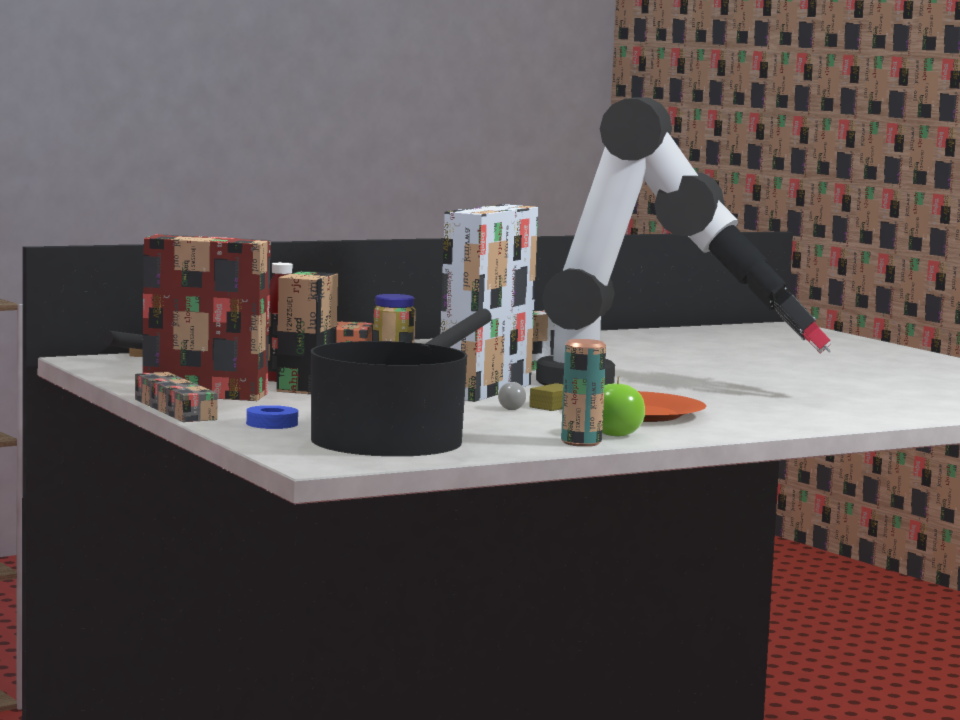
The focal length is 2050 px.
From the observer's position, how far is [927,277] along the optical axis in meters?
5.640

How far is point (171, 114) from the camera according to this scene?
571.9 centimetres

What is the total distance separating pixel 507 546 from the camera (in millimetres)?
3720

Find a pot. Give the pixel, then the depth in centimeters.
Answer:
(391,394), 253.2 centimeters

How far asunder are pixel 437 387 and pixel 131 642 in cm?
106.3

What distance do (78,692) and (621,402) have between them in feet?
3.825

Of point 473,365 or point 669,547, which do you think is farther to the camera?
point 669,547

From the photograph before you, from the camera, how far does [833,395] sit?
10.216 feet

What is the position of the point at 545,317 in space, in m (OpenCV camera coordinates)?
(0.103, -0.067, 3.241)

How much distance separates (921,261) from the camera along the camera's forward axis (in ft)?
18.547

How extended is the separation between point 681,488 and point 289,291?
1209 mm

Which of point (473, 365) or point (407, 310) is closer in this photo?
point (473, 365)

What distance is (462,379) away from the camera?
2.599 metres

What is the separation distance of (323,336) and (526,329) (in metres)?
0.314

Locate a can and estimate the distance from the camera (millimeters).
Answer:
(583, 392), 2637 millimeters

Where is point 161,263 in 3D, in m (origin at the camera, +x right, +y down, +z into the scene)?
(-0.446, -0.135, 2.877)

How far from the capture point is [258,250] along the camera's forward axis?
2.855m

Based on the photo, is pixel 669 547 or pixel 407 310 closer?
pixel 407 310

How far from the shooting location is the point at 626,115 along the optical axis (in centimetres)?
301.1
